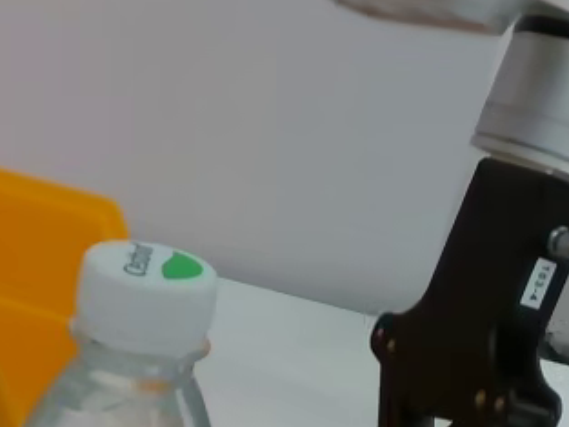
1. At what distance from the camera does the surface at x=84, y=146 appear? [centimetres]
86.4 centimetres
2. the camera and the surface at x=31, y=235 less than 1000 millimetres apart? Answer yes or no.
Yes
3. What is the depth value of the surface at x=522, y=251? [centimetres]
37.5 centimetres
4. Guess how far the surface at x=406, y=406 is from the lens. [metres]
0.411 metres
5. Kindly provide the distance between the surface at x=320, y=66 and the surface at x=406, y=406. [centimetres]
44.8 centimetres
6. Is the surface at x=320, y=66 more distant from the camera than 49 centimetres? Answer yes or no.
Yes
